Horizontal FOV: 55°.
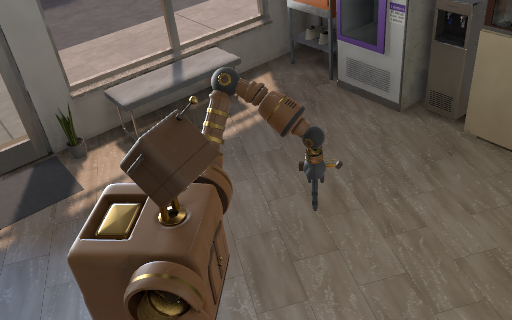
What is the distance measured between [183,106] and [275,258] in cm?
221.1

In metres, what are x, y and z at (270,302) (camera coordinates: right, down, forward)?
(0.082, 0.801, 2.756)

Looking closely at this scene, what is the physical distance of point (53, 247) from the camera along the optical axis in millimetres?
3309

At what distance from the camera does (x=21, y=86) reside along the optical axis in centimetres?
393.9

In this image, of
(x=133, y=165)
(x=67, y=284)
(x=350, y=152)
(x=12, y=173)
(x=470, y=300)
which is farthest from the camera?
(x=12, y=173)

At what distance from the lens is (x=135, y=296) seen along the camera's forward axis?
129.1cm

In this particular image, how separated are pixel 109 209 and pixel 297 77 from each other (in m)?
3.769

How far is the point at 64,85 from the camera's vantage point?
4091 millimetres

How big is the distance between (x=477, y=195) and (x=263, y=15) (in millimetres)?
2927

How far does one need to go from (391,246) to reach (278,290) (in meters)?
0.757

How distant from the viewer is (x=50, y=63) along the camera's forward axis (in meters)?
3.947

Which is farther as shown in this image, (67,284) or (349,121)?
(349,121)

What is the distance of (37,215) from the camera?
11.831ft

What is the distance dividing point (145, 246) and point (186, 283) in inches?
6.76

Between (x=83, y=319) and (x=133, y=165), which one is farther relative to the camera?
(x=83, y=319)

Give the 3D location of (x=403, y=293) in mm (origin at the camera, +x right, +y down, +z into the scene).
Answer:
(816, 739, 2713)

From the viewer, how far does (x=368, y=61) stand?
427.9 cm

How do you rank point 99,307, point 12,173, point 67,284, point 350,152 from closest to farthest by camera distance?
point 99,307 < point 67,284 < point 350,152 < point 12,173

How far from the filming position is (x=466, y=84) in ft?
12.734

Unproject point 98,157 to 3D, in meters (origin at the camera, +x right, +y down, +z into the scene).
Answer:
(-1.335, -0.021, 4.158)

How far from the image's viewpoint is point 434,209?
10.588 ft

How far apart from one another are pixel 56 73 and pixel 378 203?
2744 mm

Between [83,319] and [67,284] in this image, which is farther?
[67,284]
